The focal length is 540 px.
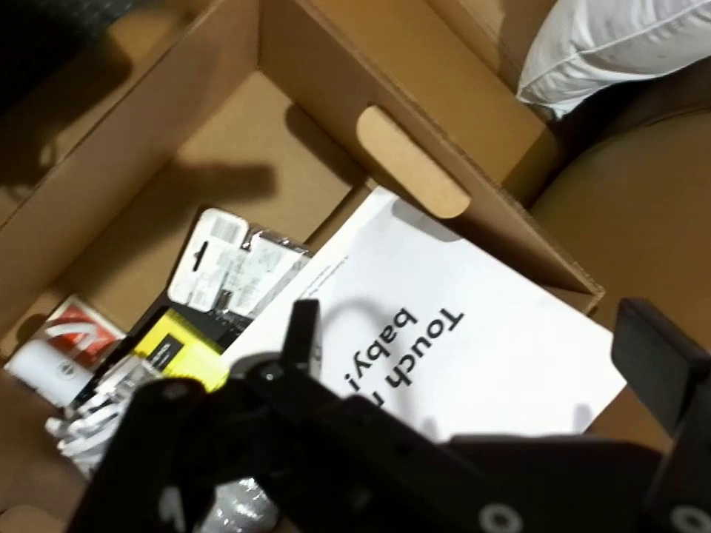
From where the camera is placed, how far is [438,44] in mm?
736

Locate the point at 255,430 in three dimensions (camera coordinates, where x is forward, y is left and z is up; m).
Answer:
(0.114, 0.021, -0.034)

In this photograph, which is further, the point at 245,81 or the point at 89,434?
the point at 245,81

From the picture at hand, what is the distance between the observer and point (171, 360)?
0.540m

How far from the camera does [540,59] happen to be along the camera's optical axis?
654 mm

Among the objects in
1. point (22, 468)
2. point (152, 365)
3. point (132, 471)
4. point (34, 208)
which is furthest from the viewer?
point (152, 365)

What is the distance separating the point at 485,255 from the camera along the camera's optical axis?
0.440 meters

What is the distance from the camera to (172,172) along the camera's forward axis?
570mm

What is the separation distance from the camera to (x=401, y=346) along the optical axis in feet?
1.446

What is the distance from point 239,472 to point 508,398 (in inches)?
11.41

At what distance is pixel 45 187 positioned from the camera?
314 mm

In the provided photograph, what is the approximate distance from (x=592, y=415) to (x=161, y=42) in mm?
554

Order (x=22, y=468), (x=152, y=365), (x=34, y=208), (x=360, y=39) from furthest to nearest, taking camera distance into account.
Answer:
(x=360, y=39) → (x=152, y=365) → (x=22, y=468) → (x=34, y=208)

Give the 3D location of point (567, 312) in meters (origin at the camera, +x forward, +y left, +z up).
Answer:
(0.376, -0.148, -0.032)

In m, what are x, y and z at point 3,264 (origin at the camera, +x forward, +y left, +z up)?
(0.357, 0.227, 0.001)

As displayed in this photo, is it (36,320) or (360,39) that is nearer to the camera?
(36,320)

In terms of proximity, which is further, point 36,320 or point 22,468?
point 36,320

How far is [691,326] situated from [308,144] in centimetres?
40.3

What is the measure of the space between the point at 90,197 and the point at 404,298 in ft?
0.848

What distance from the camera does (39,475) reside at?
17.48 inches

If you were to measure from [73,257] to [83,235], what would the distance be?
0.163ft

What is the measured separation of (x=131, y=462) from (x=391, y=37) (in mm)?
722

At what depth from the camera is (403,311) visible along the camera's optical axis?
45.9cm
